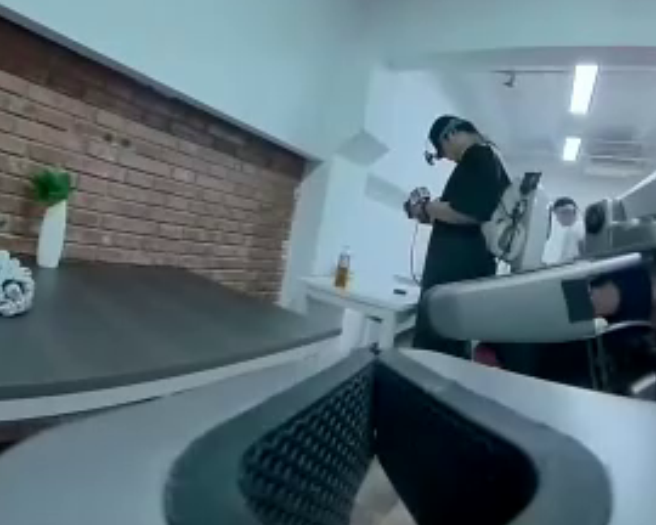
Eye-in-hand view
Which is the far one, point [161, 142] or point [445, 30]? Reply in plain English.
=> Between point [445, 30] and point [161, 142], the one that lies farther from the camera is point [445, 30].
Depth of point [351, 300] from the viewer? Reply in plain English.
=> Point [351, 300] appears at a camera distance of 1.82m.
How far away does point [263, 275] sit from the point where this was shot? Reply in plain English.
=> Point [263, 275] sits 2.06m from the camera.
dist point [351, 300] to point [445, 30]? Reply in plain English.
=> Between point [351, 300] and point [445, 30], the distance is 1.56m.
